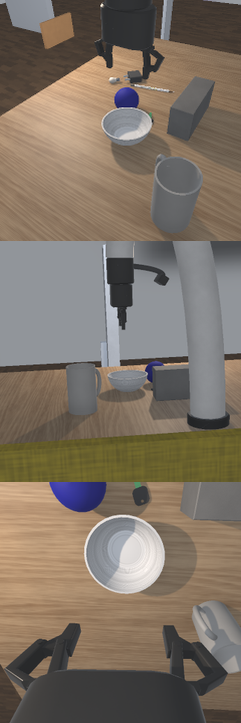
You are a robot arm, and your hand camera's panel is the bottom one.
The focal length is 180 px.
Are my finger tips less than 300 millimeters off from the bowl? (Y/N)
Y
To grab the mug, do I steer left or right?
right
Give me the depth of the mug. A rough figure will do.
269 millimeters
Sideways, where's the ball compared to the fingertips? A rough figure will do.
left 51 millimeters
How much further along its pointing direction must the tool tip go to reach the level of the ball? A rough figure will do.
116 millimeters
